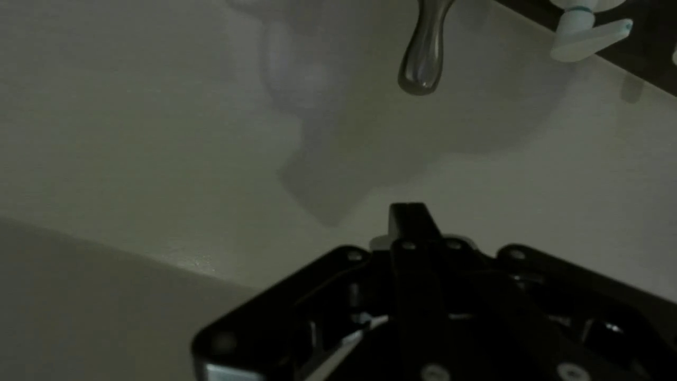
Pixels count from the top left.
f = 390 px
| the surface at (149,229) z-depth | 39.0 centimeters |
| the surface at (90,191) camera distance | 37.2 centimeters |
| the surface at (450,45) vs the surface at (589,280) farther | the surface at (450,45) |
